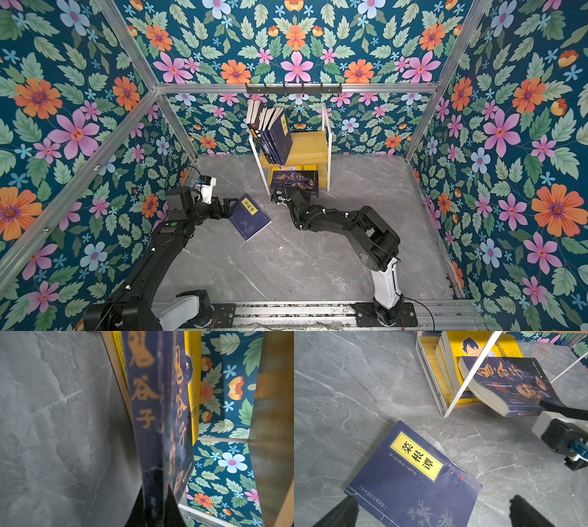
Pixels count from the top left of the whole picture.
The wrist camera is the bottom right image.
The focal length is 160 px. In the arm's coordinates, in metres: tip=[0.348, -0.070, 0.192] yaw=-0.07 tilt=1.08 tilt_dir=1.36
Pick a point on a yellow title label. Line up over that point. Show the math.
Yellow title label: at (416, 456)
Going straight down, the gripper lands at: (404, 519)
Gap right in the image ≈ 0.011 m
Gap up in the image ≈ 0.086 m
Image right, in the arm's axes = (cos(yaw), sin(yaw)) = (cos(-0.07), sin(-0.07)) = (0.998, -0.070)
Image up, in the arm's axes = (-sin(yaw), cos(yaw)) = (0.070, 0.998)
Move = gap right × image right + gap up × image up = 0.011 × (0.998, -0.070) + 0.086 × (0.070, 0.998) = (0.017, 0.085) m
Goal = tip + move = (0.348, -0.070) + (0.017, 0.085) = (0.365, 0.015) m
Distance to move = √(0.017² + 0.085²) = 0.087 m
Lined up before the move (within 0.02 m)? 0.087 ≥ 0.02, so no
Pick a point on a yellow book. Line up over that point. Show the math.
Yellow book: at (476, 338)
Going straight down, the gripper lands at: (404, 519)
Gap right in the image ≈ 0.121 m
Gap up in the image ≈ 0.322 m
Image right, in the arm's axes = (cos(yaw), sin(yaw)) = (cos(-0.07), sin(-0.07)) = (0.998, -0.070)
Image up, in the arm's axes = (-sin(yaw), cos(yaw)) = (0.070, 0.998)
Move = gap right × image right + gap up × image up = 0.121 × (0.998, -0.070) + 0.322 × (0.070, 0.998) = (0.143, 0.313) m
Goal = tip + move = (0.348, -0.070) + (0.143, 0.313) = (0.491, 0.243) m
Distance to move = √(0.143² + 0.313²) = 0.344 m
Lined up before the move (within 0.02 m)? 0.344 ≥ 0.02, so no
